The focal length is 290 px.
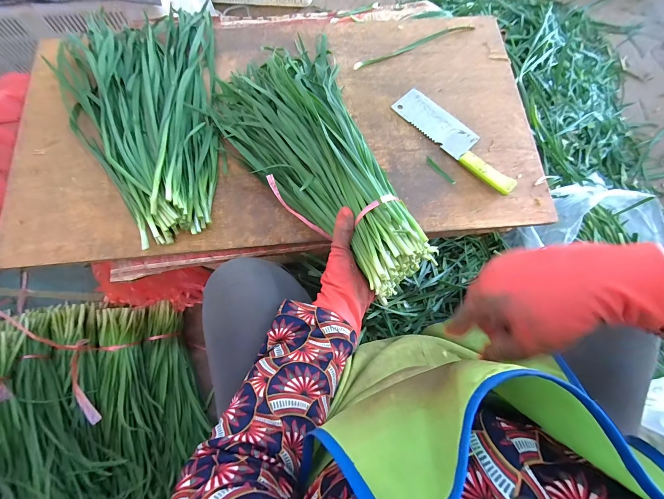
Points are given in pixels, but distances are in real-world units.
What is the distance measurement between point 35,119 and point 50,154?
81mm

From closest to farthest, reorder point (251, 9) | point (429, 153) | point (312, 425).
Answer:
point (312, 425) → point (429, 153) → point (251, 9)

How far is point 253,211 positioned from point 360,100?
28.7cm

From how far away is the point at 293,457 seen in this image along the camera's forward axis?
0.866 feet

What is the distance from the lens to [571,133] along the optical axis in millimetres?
790

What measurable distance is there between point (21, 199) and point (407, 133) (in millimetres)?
661

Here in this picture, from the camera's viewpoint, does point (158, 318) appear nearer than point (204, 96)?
No

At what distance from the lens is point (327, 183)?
1.315 feet

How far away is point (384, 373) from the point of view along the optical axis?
0.407 meters

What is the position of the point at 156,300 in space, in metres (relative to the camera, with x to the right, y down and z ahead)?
(-0.427, 0.123, 0.710)

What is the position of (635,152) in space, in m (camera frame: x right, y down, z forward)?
(1.012, -0.322, 0.974)

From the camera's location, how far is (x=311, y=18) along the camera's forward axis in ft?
2.017

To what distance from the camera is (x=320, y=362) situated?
306 millimetres

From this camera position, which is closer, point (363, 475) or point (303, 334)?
point (363, 475)

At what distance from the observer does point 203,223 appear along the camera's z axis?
46.0cm

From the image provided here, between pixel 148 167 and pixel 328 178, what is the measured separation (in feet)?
0.916

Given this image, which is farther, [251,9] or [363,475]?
[251,9]

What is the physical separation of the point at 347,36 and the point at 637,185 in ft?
3.480

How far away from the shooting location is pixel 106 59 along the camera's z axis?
0.519 metres

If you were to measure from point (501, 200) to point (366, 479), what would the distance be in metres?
0.470

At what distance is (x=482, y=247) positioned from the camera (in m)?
0.802

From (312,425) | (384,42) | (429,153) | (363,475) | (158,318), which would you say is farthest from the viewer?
(158,318)

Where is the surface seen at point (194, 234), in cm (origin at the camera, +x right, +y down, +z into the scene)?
(-21.6, -2.4, 45.7)
